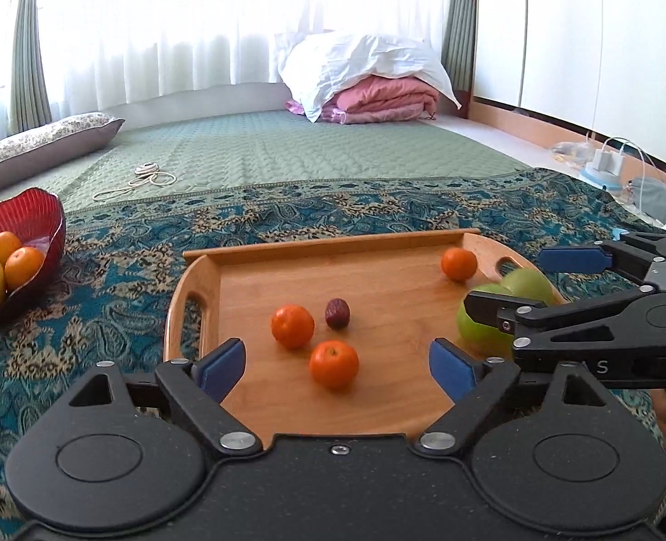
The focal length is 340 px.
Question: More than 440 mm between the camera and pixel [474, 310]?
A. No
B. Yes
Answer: A

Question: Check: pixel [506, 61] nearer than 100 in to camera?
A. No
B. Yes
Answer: B

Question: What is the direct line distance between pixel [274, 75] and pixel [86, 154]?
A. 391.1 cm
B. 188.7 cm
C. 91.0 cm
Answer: C

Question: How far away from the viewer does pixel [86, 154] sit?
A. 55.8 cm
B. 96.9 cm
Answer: B

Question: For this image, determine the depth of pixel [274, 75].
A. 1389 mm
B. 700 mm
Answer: A

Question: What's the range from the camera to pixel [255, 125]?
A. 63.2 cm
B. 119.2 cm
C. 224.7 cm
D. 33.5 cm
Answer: B

